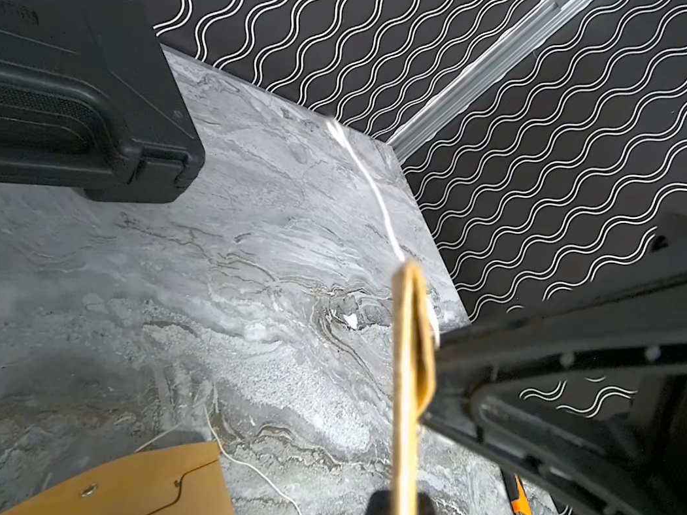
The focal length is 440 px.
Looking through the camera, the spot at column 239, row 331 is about 37.9 centimetres away.
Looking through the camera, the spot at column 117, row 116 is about 31.7 centimetres away.
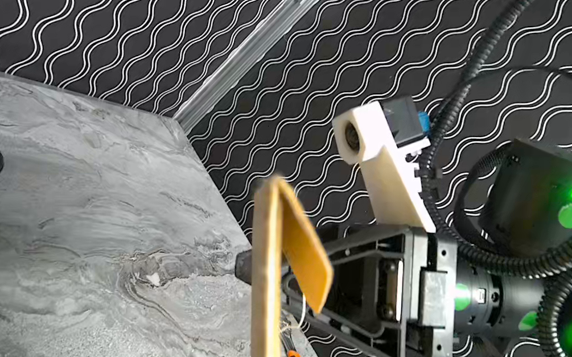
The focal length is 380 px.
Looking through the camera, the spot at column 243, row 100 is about 84.4 centimetres away.
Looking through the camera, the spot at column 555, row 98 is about 61.6 centimetres away.
